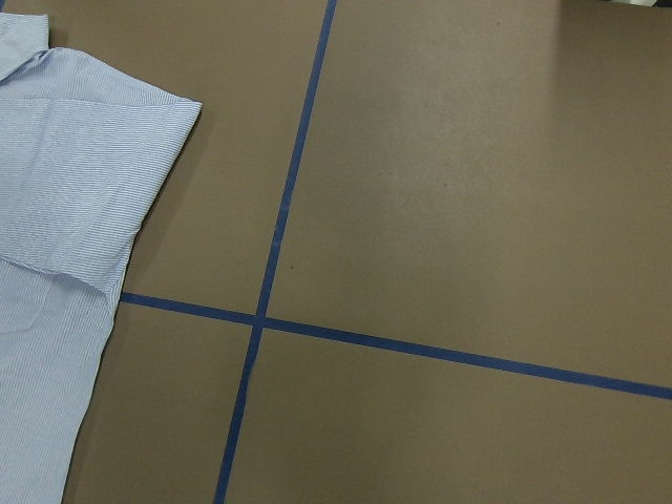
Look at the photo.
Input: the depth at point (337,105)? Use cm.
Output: Point (337,105) sits about 51.9 cm away.
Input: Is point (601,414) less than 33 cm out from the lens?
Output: No.
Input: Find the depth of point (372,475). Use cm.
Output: Its depth is about 42.9 cm.
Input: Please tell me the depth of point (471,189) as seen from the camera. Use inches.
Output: Estimated at 19.1 in.
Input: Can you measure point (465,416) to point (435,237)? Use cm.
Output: Straight line: 16.8 cm.
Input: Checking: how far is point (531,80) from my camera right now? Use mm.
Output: 510 mm, roughly.
